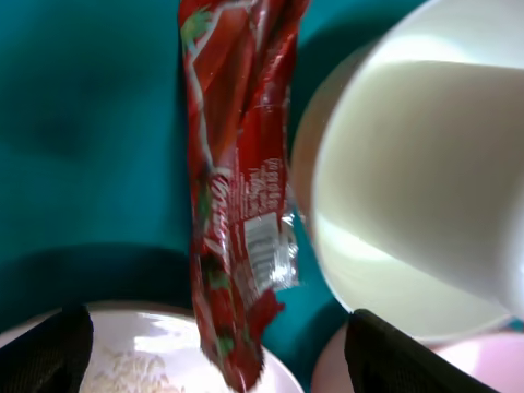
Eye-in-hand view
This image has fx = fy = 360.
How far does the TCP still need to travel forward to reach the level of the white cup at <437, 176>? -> 0.8 cm in the pointing direction.
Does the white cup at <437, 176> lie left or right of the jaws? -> Right for the white cup at <437, 176>.
